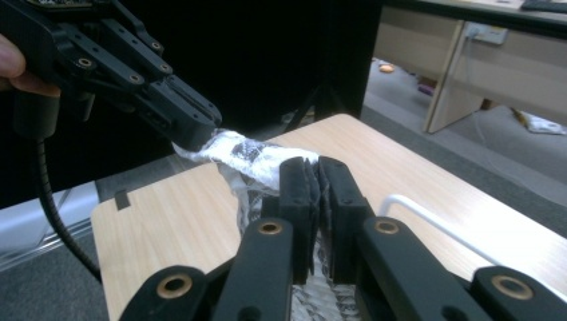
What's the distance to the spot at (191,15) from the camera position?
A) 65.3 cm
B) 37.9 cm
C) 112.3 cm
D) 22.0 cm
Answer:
C)
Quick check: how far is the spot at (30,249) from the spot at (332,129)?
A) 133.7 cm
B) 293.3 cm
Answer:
A)
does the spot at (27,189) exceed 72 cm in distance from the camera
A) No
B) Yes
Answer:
B)
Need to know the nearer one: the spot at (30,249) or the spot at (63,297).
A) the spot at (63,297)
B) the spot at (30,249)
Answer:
A)
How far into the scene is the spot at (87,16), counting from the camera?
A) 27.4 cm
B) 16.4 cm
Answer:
B)
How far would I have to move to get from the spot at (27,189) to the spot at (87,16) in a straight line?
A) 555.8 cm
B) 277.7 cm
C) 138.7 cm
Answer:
C)
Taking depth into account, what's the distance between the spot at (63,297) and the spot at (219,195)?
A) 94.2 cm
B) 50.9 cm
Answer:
A)
